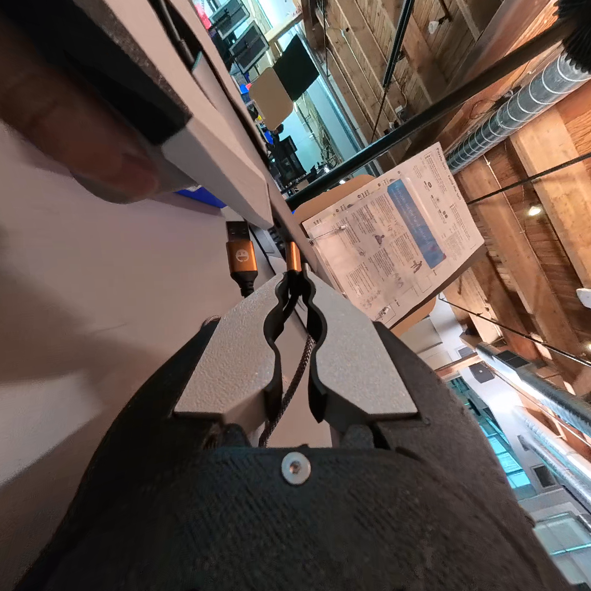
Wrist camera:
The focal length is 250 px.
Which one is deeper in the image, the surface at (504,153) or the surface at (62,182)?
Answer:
The surface at (504,153).
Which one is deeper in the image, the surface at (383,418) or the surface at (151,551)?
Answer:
The surface at (383,418).
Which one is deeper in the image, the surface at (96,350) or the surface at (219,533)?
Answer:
The surface at (96,350).
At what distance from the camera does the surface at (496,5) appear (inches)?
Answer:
Roughly 94.6 inches.
